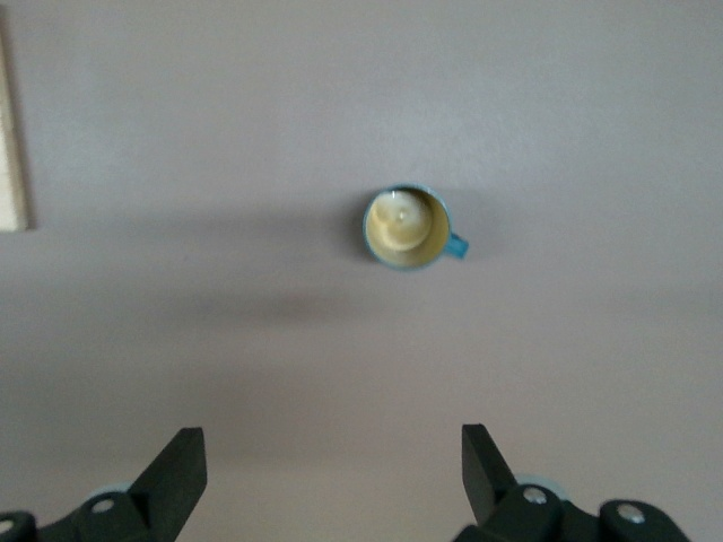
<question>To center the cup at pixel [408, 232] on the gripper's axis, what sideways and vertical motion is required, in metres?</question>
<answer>right by 0.06 m and up by 0.07 m</answer>
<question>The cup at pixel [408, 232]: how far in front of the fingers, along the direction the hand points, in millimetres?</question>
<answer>338 mm</answer>
